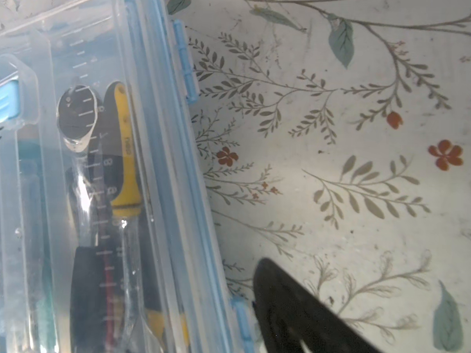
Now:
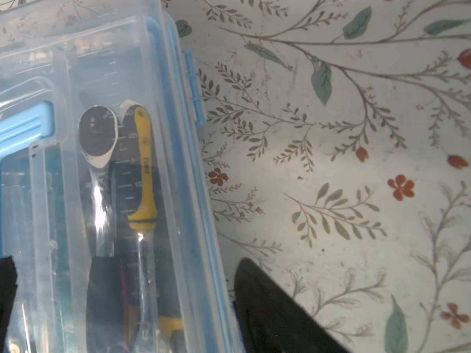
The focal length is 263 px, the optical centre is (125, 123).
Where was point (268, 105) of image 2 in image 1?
[280, 73]
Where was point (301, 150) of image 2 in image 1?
[321, 120]
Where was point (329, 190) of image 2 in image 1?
[356, 164]
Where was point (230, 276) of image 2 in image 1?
[245, 264]
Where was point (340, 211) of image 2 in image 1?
[370, 187]
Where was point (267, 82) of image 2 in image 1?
[278, 48]
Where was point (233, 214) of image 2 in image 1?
[246, 196]
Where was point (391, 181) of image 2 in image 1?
[432, 148]
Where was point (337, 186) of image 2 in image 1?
[365, 158]
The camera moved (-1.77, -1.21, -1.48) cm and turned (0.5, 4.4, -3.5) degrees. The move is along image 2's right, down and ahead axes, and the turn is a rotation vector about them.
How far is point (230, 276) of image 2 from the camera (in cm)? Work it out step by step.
Match in image 1: (245, 264)
Lens distortion: small, but non-square pixels can throw off triangulation
Estimated depth ≈ 20.9 cm
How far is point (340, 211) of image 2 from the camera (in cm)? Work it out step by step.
Match in image 1: (370, 187)
Lens distortion: small, but non-square pixels can throw off triangulation
Estimated depth ≈ 19.9 cm
